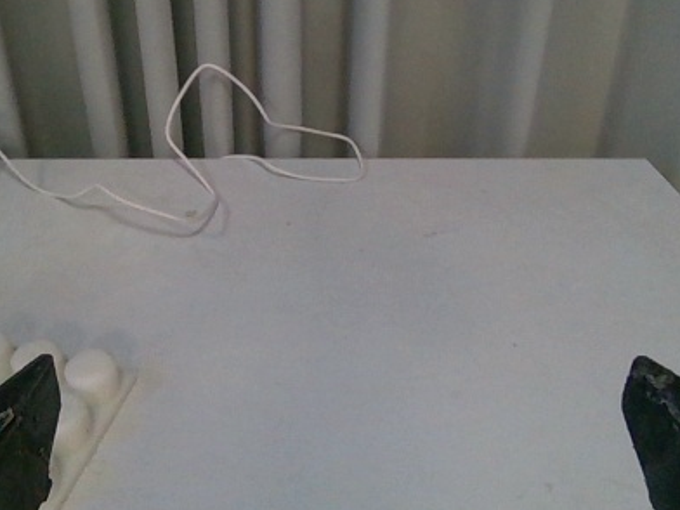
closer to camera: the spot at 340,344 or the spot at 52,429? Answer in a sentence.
Depth-wise, of the spot at 340,344 and the spot at 52,429, the nearer is the spot at 52,429.
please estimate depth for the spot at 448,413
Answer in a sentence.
Along the camera's viewing axis, the spot at 448,413 is 368 millimeters out.
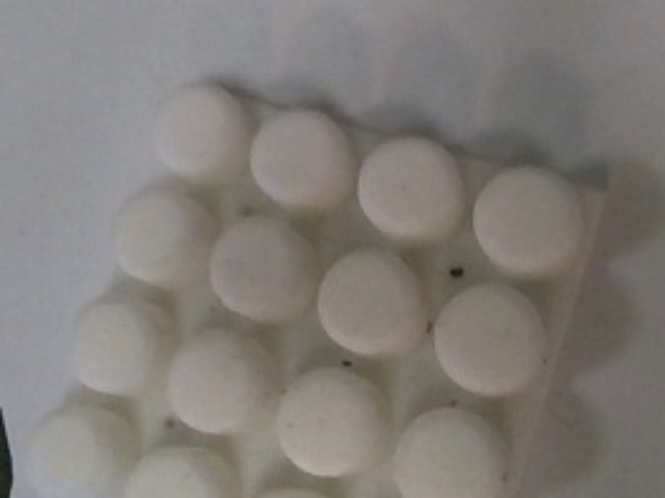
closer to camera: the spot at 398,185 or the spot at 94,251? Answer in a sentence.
Depth-wise, of the spot at 398,185 and the spot at 94,251, the nearer is the spot at 398,185.
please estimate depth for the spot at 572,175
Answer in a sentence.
Along the camera's viewing axis, the spot at 572,175 is 274 millimeters out.
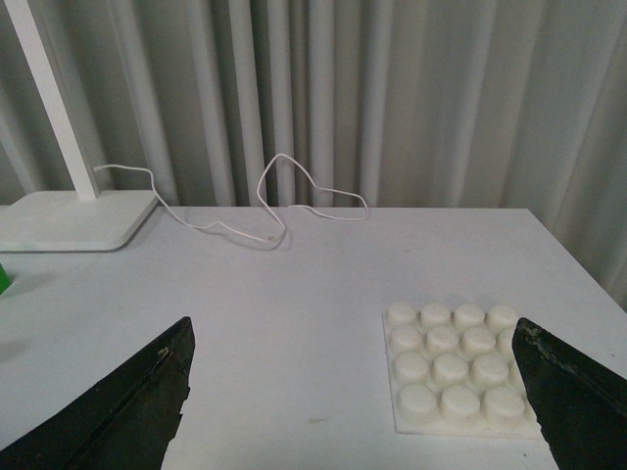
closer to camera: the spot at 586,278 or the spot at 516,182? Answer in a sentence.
Depth-wise, of the spot at 586,278 and the spot at 516,182, the nearer is the spot at 586,278.
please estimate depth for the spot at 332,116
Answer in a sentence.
Along the camera's viewing axis, the spot at 332,116 is 559 millimeters out.
